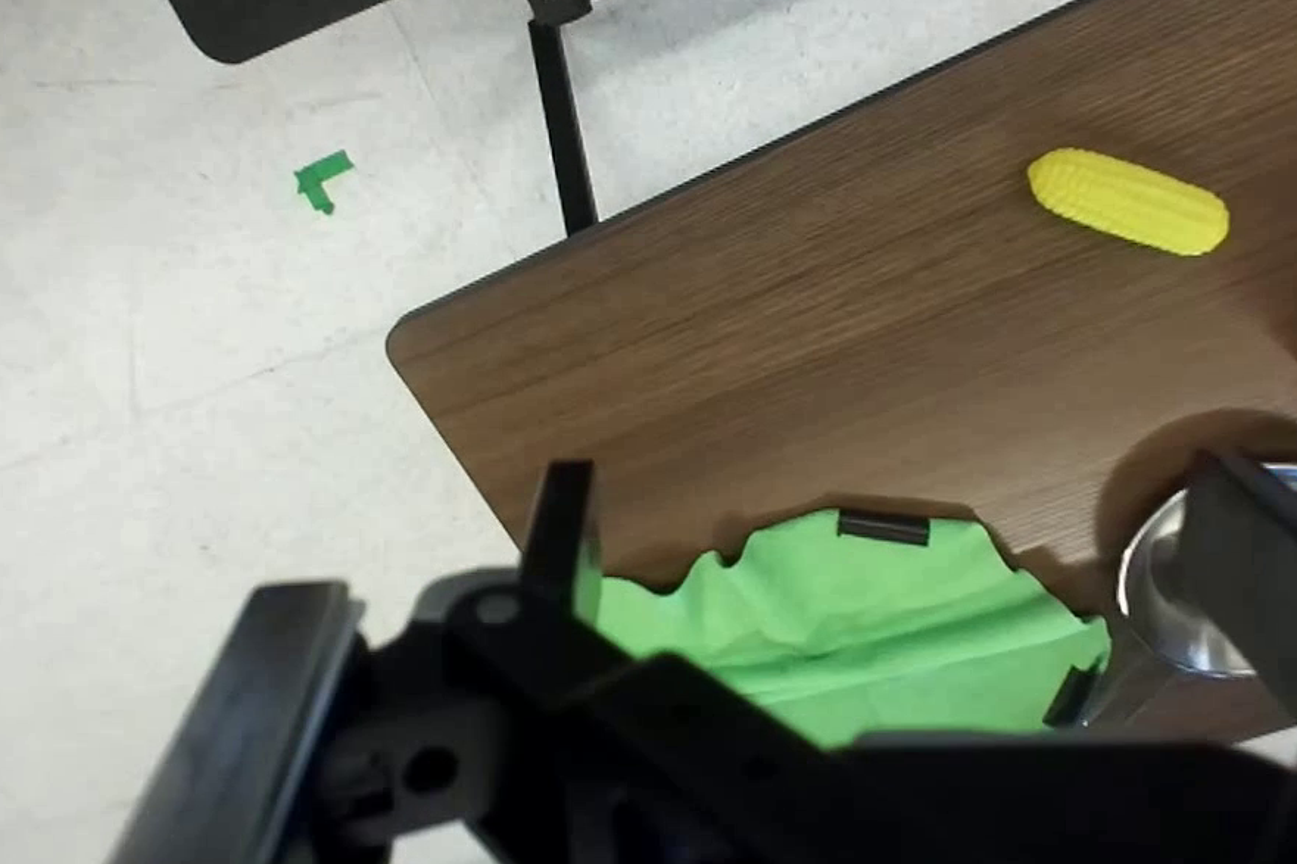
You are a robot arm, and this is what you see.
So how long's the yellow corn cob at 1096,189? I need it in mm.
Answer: 90
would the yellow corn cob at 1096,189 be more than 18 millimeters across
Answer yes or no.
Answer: yes
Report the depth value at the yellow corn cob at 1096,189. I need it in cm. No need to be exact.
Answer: 46
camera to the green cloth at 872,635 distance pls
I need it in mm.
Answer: 620
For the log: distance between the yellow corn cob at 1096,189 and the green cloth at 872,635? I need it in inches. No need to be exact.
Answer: 11
